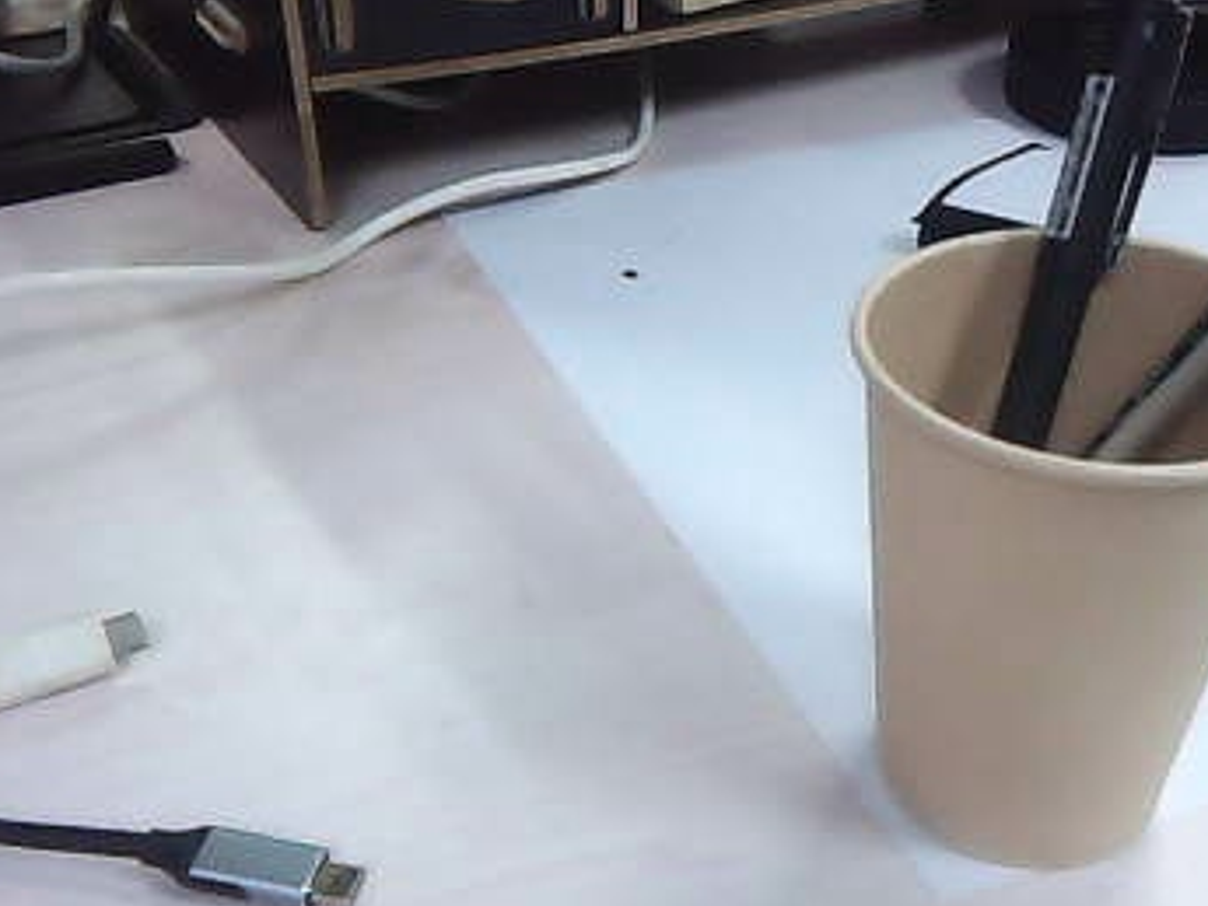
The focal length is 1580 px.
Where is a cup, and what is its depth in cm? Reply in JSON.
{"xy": [1055, 592], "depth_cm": 23.3}
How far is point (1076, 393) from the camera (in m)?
0.272
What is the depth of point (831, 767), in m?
0.300
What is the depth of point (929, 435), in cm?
22.9
